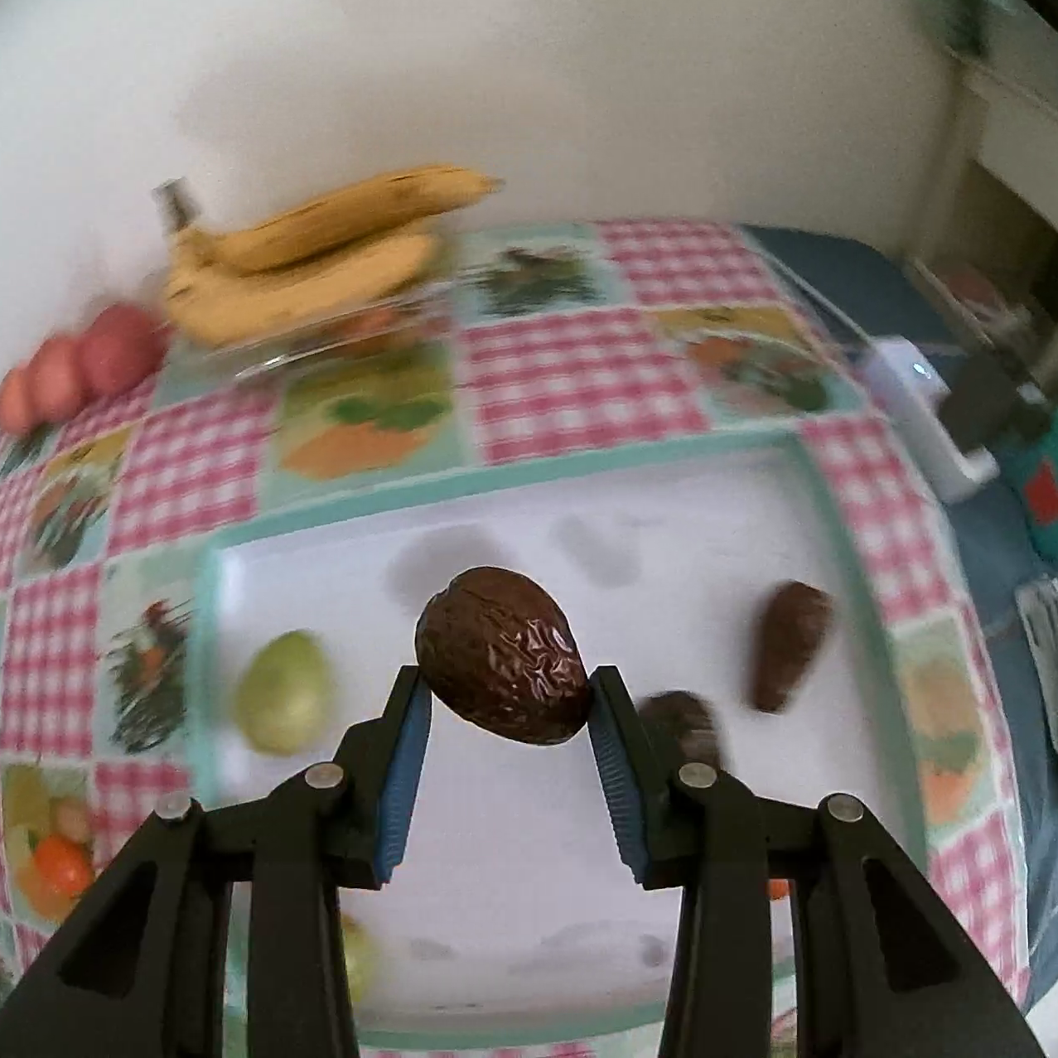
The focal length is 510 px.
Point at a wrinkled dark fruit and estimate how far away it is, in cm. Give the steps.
Location: (495, 644)
Edge pixels: (452, 710), (562, 614)
Size in pixels = sqrt((562 - 452)**2 + (710 - 614)**2) = 146 px
True size ~ 3.2 cm
Depth = focal length * true size / size in pixels = 510 * 3.2 / 146 = 11.2 cm
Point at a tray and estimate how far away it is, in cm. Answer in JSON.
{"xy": [513, 929], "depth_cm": 16.2}
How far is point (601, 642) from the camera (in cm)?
20.9
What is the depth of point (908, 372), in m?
0.241
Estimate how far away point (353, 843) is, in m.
0.064
